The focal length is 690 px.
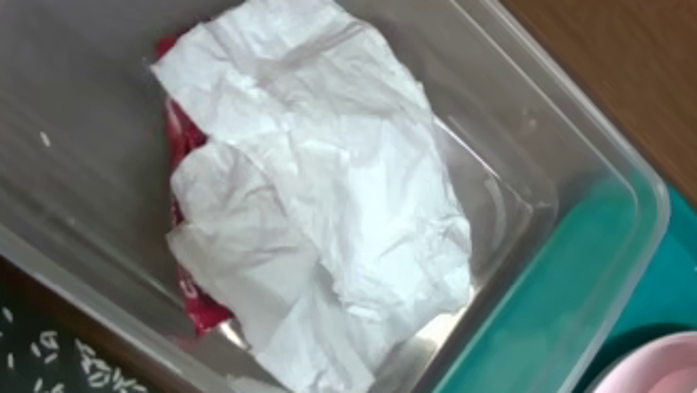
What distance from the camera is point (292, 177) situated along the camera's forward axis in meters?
0.30

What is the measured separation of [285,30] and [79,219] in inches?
5.03

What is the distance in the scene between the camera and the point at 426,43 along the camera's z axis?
13.41 inches

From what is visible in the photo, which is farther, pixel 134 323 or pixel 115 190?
pixel 115 190

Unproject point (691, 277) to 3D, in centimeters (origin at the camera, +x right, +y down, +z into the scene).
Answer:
(22.1, 5.1, 42.2)

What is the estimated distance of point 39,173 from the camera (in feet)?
1.07

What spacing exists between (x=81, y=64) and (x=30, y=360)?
13.6 cm

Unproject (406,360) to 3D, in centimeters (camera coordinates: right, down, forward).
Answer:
(3.2, 8.8, 36.3)

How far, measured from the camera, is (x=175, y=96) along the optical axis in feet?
0.96

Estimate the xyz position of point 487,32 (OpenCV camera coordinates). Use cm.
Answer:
(5.9, -6.9, 29.5)

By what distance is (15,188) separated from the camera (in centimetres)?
32.3

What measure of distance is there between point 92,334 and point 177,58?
138 millimetres

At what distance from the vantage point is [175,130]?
12.23 inches

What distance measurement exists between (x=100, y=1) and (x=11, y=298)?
0.462 feet

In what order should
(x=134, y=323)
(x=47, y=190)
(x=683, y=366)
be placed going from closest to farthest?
(x=134, y=323) → (x=47, y=190) → (x=683, y=366)

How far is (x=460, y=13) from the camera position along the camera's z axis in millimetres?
298

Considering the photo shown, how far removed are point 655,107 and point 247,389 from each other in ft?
0.99

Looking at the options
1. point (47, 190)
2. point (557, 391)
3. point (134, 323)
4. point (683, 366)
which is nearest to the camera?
point (134, 323)

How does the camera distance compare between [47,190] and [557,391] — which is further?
[47,190]

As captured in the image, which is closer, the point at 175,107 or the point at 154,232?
the point at 175,107

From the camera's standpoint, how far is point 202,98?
0.963ft

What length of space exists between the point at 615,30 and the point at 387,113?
18.8 cm

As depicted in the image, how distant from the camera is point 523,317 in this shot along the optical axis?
0.36m
